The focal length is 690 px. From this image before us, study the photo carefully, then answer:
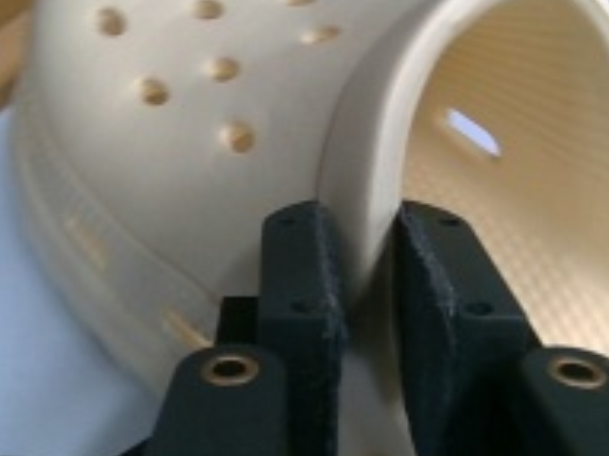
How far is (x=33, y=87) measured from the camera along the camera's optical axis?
0.16 meters

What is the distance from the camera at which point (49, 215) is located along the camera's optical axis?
164mm

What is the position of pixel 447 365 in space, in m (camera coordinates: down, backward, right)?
(0.015, -0.076, 0.016)

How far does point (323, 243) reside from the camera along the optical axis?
0.09m

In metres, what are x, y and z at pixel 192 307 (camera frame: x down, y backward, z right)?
(0.015, -0.127, -0.020)

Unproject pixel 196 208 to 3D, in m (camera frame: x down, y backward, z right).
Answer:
(-0.004, -0.131, -0.020)

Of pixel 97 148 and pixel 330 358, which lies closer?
pixel 330 358

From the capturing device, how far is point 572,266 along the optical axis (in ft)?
0.62

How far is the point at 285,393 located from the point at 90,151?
96mm

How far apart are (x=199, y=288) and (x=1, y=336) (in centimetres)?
8.4

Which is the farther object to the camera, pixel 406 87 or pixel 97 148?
pixel 97 148

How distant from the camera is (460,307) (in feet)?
0.25

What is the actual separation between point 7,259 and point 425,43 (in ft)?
0.45

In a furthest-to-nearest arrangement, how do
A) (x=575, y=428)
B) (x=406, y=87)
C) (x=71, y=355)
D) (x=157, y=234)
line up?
(x=71, y=355) → (x=157, y=234) → (x=406, y=87) → (x=575, y=428)

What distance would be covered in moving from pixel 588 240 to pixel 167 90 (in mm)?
116

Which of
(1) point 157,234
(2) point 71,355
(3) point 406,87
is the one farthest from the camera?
(2) point 71,355

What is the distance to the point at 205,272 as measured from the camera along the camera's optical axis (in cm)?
12.4

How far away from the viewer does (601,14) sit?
0.14m

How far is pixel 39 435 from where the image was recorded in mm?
168

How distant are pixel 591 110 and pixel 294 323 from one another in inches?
4.75

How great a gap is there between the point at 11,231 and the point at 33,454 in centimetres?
6.4

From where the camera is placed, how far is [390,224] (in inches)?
4.03
